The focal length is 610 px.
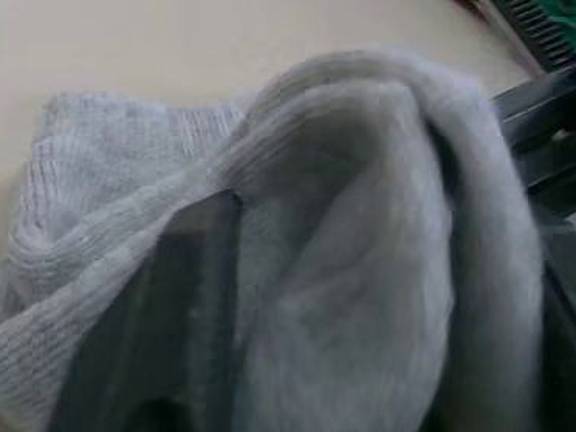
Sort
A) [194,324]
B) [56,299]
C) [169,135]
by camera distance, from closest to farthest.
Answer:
[194,324] → [56,299] → [169,135]

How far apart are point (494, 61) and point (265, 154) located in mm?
189

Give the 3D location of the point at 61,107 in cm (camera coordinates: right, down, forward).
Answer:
(-4.7, -2.2, 12.3)

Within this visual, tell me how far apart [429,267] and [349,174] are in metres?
0.019

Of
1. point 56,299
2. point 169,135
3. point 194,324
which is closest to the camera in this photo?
point 194,324

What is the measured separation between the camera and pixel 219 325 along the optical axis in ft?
0.218

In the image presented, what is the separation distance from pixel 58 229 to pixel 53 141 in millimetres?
19

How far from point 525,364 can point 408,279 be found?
0.051 ft

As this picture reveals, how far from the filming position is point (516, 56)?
0.253m

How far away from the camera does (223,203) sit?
87mm

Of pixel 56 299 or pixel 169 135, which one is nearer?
pixel 56 299

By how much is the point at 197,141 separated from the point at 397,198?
0.068 m

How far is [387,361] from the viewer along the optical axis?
0.216 feet

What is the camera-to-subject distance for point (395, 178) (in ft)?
0.230

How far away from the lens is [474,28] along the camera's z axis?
25.5 cm

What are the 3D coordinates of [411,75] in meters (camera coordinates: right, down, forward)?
(0.016, -0.019, 0.079)

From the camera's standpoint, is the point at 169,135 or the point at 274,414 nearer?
the point at 274,414

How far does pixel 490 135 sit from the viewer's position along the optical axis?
0.242 ft

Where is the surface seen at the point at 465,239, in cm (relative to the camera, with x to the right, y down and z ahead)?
(1.9, 0.2, 6.8)

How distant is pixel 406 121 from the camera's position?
73 mm

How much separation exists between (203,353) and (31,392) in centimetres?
3.6

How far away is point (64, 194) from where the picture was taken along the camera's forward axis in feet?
0.343
